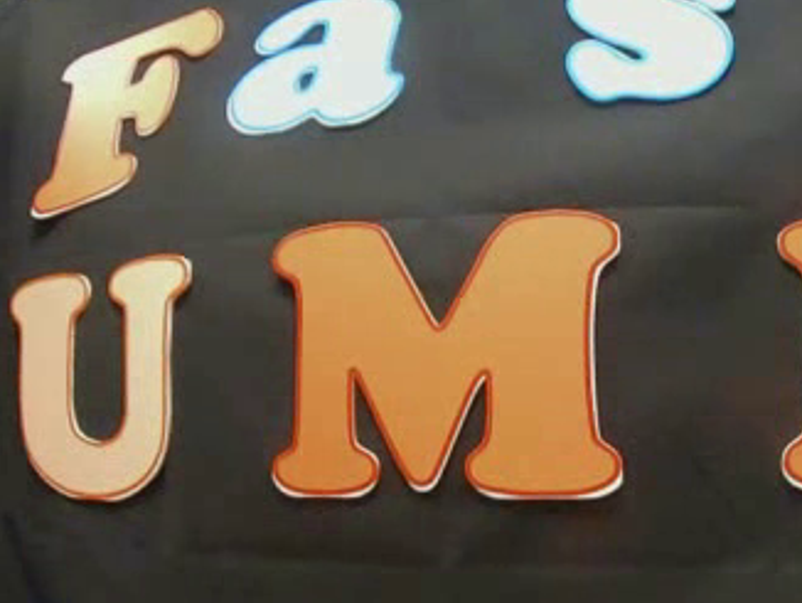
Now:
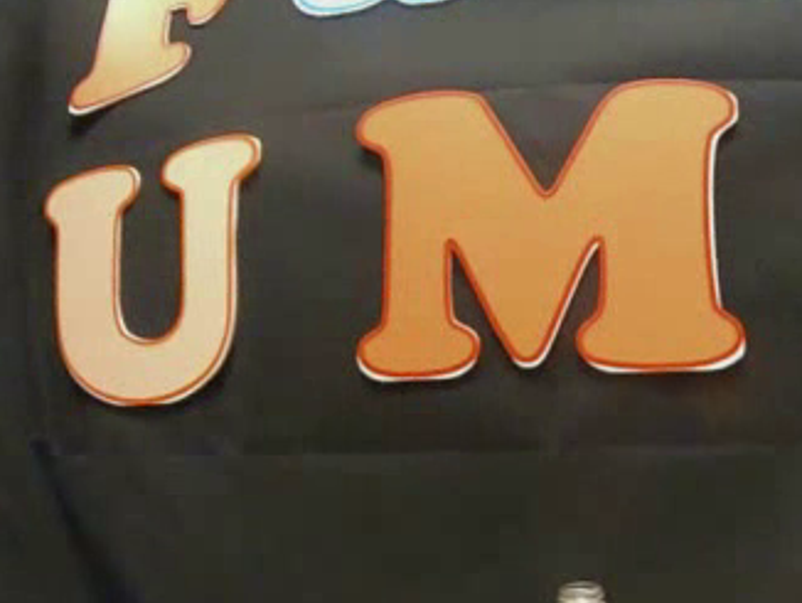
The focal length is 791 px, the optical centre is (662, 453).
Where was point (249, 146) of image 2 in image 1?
[181, 267]
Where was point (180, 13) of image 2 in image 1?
[130, 122]
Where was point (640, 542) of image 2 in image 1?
out of view
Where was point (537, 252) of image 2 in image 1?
[429, 383]
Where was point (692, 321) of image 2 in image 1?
[572, 452]
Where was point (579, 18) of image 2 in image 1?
[481, 142]
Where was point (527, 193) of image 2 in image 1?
[422, 325]
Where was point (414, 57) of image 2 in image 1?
[330, 182]
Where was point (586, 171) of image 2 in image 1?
[476, 304]
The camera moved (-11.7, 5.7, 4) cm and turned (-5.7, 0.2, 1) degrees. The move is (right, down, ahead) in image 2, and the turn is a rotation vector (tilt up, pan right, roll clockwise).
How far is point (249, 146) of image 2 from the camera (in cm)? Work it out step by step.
Match in image 1: (181, 267)
Lens distortion: too large to triangulate
Estimated depth: about 67.8 cm
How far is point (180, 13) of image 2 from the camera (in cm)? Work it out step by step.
Match in image 1: (130, 122)
Lens distortion: too large to triangulate
Estimated depth: about 66.4 cm
